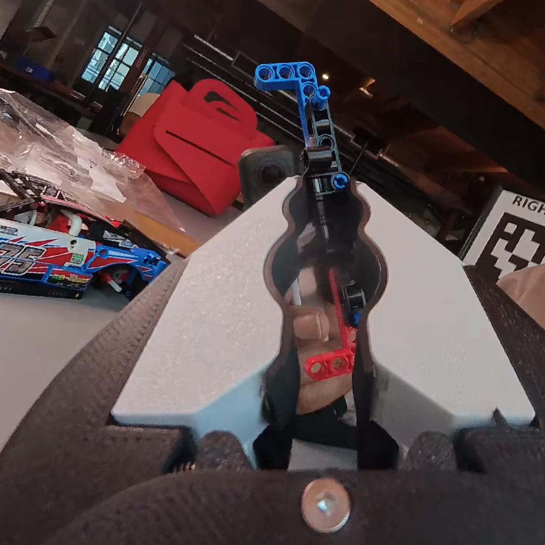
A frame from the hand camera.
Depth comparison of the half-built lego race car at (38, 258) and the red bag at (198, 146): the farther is the red bag.
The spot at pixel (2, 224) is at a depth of 0.338 m.
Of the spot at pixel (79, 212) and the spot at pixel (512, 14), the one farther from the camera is the spot at pixel (512, 14).
